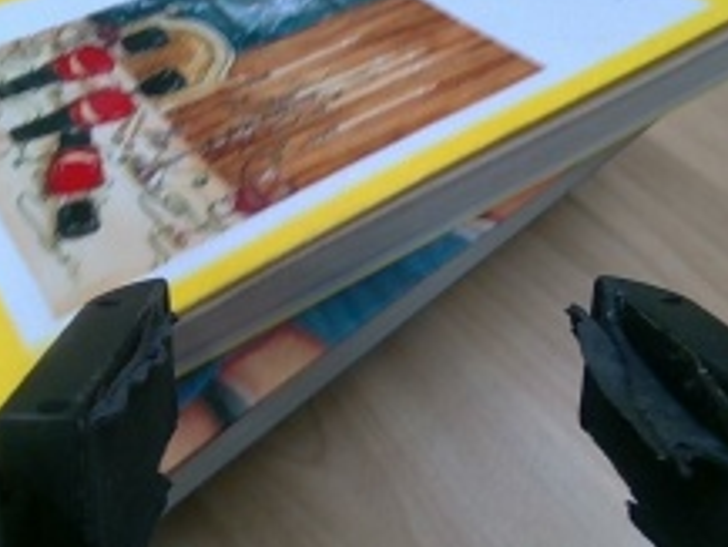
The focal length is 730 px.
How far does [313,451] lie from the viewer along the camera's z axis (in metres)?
0.179

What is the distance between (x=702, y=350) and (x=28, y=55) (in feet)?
0.478

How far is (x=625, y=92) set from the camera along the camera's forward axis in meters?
0.161

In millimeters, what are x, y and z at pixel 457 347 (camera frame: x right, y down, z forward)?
(25, 20, 201)

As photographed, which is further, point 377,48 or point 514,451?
point 514,451

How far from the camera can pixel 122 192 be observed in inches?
5.31

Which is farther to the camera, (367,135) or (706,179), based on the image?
(706,179)

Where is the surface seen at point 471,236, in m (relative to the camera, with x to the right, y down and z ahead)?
(0.022, -0.008, 0.156)

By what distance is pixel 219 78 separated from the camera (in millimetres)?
156

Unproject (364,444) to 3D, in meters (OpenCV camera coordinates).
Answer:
(0.000, 0.043, 0.182)

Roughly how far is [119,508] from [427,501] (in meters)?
0.116

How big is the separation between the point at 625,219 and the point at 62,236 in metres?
0.174

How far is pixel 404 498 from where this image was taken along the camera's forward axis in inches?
6.90

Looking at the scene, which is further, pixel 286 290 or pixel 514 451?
pixel 514 451

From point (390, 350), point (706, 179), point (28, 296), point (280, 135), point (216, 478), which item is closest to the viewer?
point (28, 296)

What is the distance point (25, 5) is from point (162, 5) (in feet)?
0.106

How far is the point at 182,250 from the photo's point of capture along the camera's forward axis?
0.416ft

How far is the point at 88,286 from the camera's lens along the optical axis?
0.121m

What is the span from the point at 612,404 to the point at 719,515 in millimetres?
18

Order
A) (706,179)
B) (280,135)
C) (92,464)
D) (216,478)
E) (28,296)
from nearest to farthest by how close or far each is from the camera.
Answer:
(92,464), (28,296), (280,135), (216,478), (706,179)

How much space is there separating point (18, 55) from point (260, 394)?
3.72 inches

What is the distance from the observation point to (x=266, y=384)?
0.428 ft

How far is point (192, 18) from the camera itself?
0.168 meters
